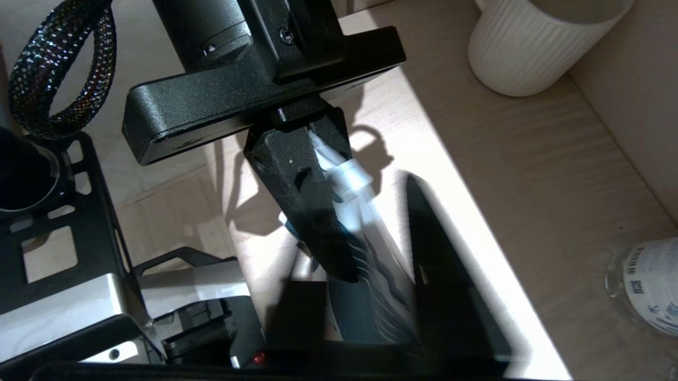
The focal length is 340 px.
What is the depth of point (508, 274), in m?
0.275
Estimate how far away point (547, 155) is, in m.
0.308
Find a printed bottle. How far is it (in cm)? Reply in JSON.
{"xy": [646, 285], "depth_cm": 23.4}
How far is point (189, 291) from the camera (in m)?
0.777
